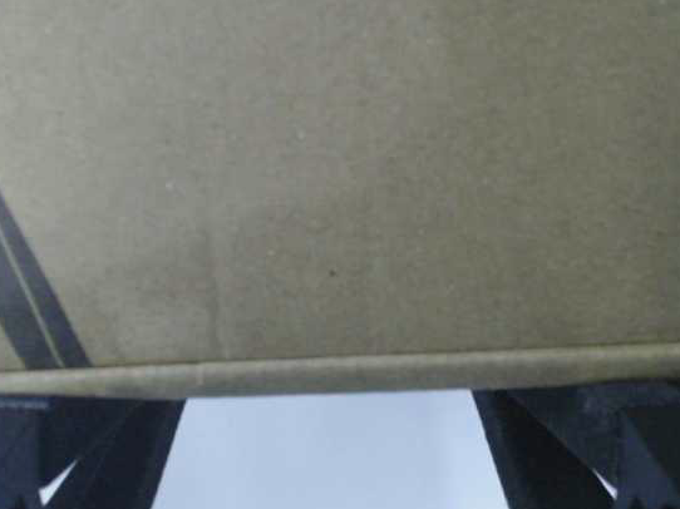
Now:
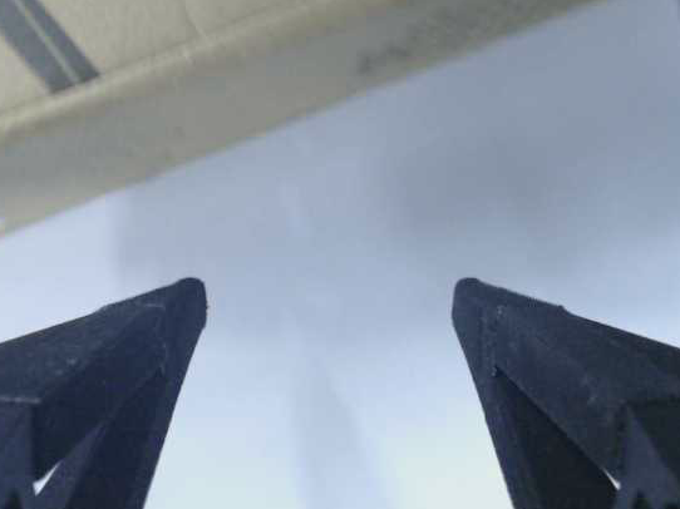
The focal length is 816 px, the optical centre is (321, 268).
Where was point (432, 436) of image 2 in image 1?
out of view
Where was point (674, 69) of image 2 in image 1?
out of view
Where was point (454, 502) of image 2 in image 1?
out of view
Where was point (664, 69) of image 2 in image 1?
out of view
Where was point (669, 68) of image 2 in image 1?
out of view
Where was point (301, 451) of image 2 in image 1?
out of view
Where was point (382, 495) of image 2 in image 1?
out of view
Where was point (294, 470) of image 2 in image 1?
out of view
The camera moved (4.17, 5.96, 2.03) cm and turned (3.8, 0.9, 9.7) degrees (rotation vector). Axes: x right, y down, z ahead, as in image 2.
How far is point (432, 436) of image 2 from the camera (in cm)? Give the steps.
Same point in image 1: out of view, so can't triangulate
Depth by eye ~ 26.3 cm
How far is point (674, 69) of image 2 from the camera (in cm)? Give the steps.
Same point in image 1: out of view, so can't triangulate
Depth by eye ~ 25.4 cm
